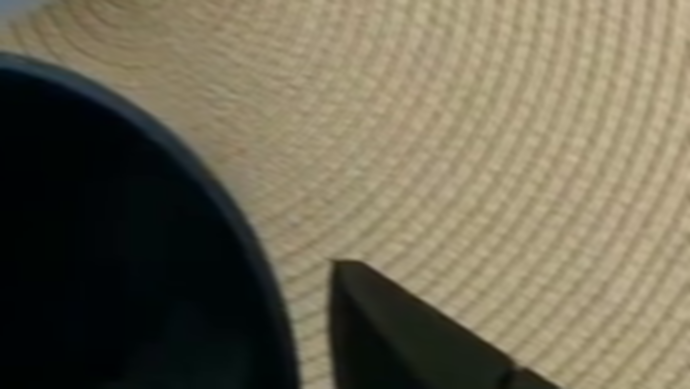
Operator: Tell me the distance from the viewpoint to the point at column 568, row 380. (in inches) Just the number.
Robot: 8.3
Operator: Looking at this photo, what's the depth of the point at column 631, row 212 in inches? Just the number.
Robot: 8.3
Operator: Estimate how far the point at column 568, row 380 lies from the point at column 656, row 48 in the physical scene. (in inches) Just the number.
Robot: 3.3
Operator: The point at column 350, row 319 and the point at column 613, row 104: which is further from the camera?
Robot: point at column 613, row 104
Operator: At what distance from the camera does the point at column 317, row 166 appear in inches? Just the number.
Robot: 8.3
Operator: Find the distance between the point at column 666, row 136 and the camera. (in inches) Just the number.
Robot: 8.3
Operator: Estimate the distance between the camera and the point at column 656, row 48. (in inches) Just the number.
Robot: 8.4
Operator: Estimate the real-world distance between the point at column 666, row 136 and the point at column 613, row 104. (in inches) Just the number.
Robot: 0.6
